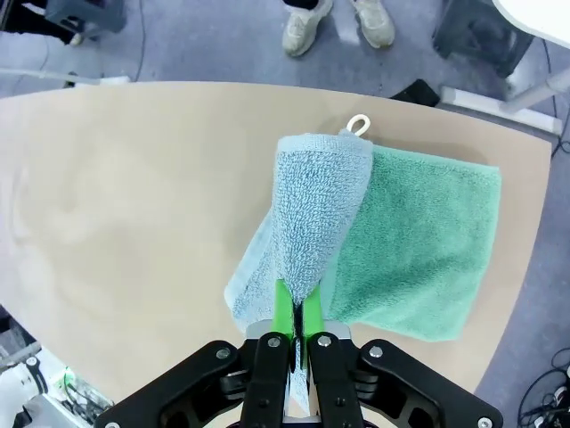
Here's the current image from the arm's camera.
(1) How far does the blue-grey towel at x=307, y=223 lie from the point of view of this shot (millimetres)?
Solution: around 136 mm
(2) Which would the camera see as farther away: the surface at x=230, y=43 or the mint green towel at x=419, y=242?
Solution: the surface at x=230, y=43
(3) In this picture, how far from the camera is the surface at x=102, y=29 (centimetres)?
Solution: around 147.1 cm
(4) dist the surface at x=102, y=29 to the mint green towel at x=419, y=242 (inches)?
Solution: around 81.8 in
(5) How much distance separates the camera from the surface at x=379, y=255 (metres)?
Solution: around 0.298 m
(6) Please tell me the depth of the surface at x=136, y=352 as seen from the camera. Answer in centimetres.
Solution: around 46.9 cm
